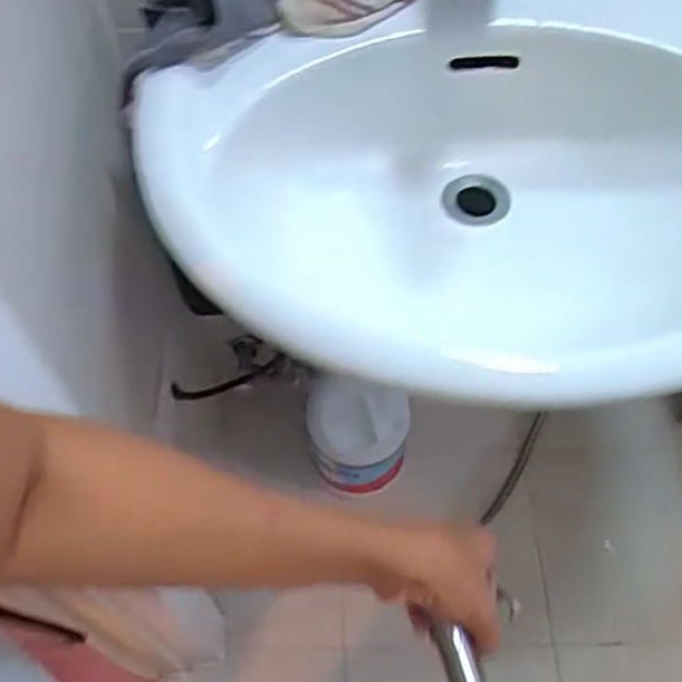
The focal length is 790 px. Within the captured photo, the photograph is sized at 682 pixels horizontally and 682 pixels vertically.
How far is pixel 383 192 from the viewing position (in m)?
0.722

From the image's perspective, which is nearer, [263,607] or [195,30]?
[195,30]

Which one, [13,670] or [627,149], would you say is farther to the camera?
[627,149]

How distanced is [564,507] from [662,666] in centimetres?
25.2

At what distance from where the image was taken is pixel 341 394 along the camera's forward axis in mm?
1001

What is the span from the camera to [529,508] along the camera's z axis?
1.254m

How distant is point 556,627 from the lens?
1182 millimetres

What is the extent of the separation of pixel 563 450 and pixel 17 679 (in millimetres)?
1014

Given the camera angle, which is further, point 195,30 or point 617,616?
point 617,616

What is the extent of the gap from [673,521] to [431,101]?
839 millimetres

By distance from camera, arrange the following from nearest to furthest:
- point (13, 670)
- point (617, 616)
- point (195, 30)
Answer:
point (13, 670), point (195, 30), point (617, 616)

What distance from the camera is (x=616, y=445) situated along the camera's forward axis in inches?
49.96

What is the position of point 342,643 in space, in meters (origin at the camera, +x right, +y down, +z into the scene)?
(0.001, 0.436, 1.149)

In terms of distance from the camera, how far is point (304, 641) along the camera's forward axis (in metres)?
1.159

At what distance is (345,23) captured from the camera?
636 millimetres

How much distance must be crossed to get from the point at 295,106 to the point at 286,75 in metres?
0.027

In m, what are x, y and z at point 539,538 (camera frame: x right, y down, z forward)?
(0.307, 0.305, 1.237)

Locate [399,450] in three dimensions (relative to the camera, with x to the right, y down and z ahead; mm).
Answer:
(79, 150, 1091)

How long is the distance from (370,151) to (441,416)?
0.674 meters

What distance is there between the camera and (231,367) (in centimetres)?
128.7

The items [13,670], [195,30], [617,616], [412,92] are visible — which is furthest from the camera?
[617,616]

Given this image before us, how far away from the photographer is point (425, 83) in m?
0.670

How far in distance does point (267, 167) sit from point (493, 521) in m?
0.772
